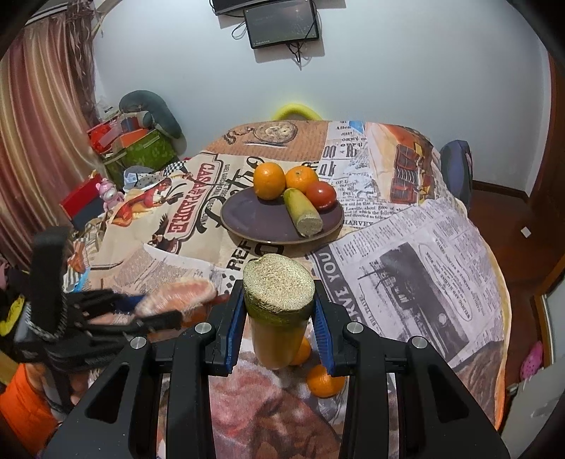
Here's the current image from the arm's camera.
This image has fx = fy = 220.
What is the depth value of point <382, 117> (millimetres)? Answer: Close to 1083 mm.
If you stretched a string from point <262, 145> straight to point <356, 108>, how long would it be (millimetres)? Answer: Best guess: 910 mm.
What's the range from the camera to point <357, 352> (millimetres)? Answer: It's about 66 mm away.
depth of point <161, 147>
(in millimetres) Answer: Somewhere near 1418 mm.
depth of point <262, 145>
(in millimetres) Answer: About 556 mm from the camera.
